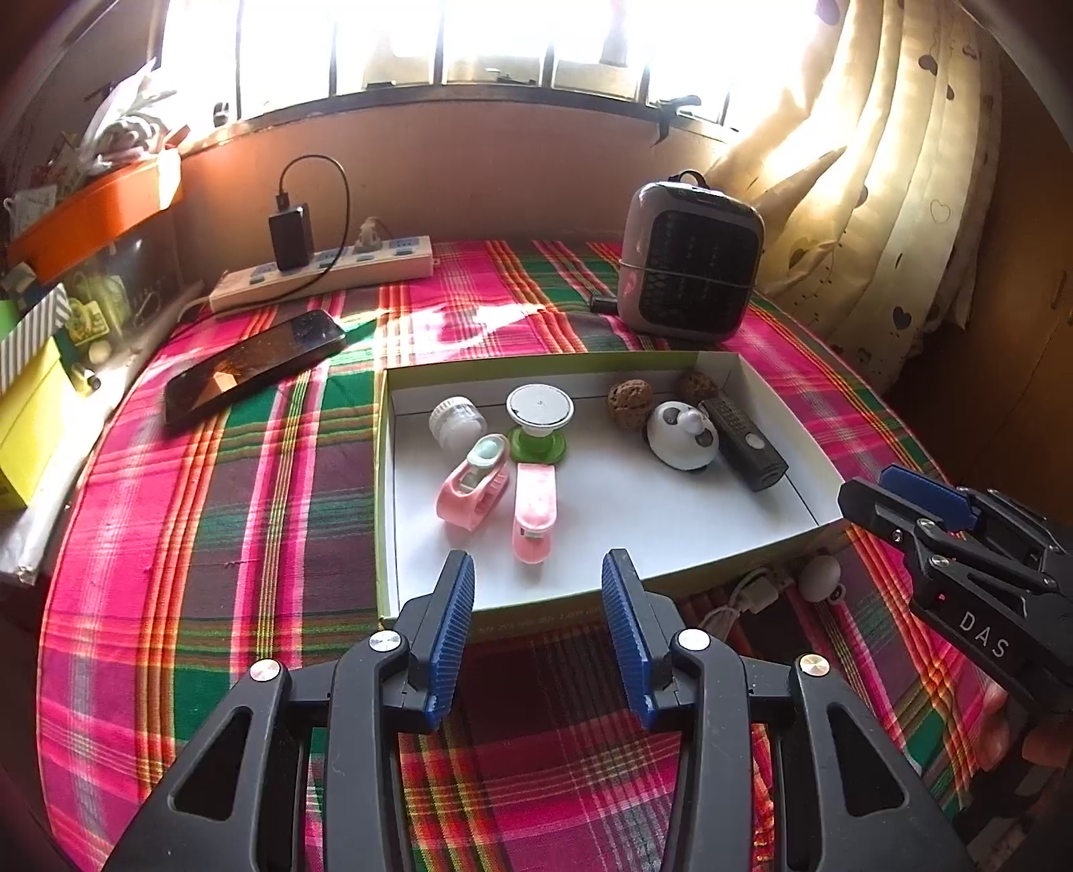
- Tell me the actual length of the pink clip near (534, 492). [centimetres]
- 4.5 cm
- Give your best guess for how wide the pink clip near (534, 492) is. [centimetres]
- 1.7 cm
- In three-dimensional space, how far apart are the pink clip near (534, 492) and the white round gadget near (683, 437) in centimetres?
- 9.9 cm
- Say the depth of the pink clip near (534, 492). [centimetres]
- 18.0 cm
